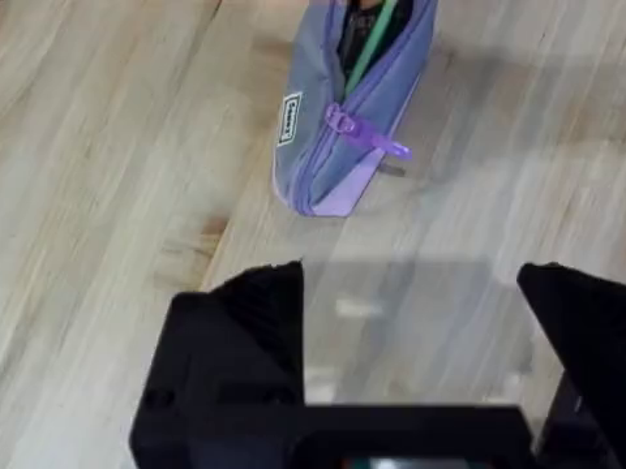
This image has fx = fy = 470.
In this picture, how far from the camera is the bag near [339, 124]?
It's 30.6 cm away.
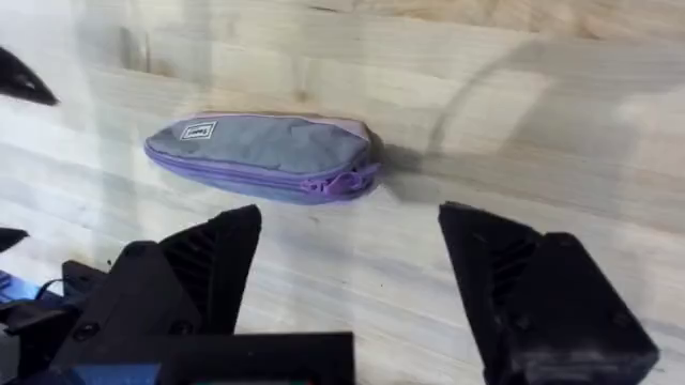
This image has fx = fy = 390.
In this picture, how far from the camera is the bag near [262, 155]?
It's 32.6 cm away.
